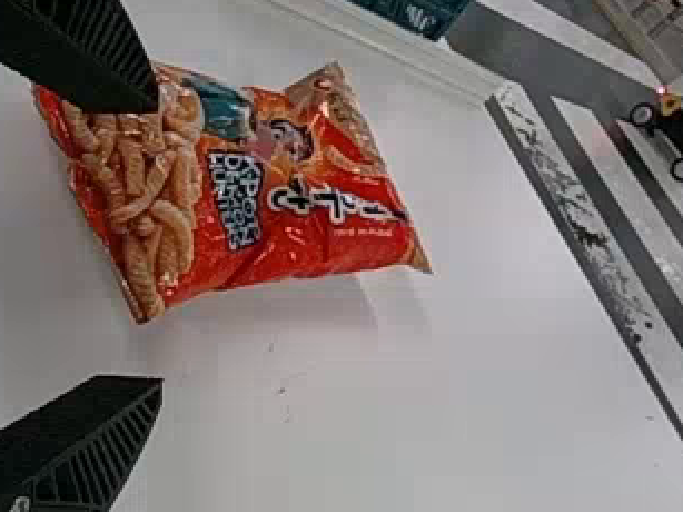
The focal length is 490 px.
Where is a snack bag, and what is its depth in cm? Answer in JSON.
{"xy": [234, 190], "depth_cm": 24.7}
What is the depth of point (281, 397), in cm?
25.9
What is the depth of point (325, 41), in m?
0.48
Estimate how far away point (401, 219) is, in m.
0.30
